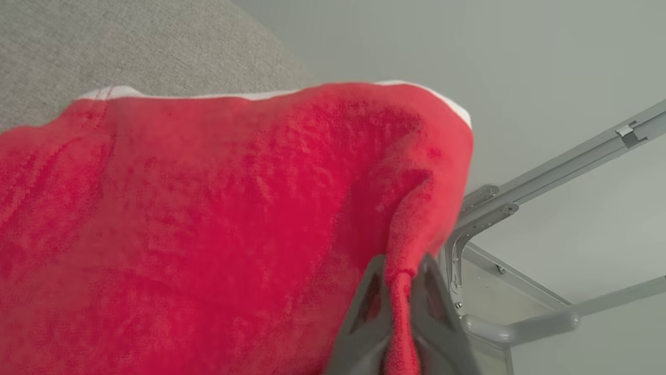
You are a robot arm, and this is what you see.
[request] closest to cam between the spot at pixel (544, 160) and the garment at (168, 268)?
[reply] The garment at (168, 268)
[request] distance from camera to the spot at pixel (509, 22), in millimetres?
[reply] 566 mm
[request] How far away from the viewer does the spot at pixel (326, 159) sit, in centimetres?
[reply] 14.0 cm
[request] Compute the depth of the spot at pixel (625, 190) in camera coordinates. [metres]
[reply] 0.749 m
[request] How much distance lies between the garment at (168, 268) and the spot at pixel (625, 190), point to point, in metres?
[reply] 0.864 m
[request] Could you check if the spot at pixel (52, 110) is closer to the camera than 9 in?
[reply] Yes
